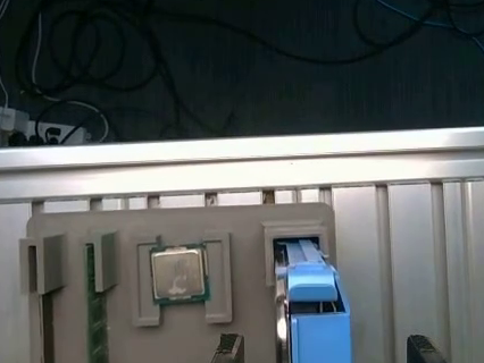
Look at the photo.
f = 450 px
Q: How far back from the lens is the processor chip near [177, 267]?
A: It's roughly 11.4 inches from the lens.
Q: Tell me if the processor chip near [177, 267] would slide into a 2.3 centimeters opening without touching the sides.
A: No.
